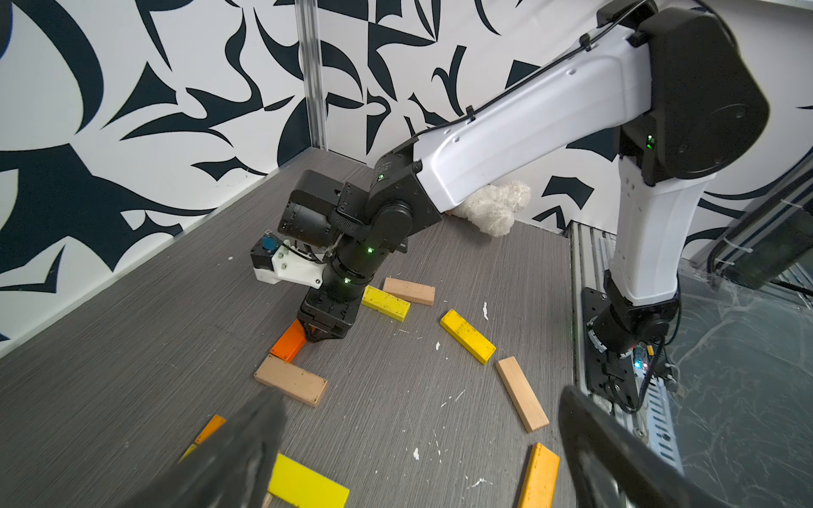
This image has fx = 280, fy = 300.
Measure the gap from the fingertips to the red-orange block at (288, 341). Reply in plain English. It measures 36.5cm.
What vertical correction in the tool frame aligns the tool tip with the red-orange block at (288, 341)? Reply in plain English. It's 20.9cm down.
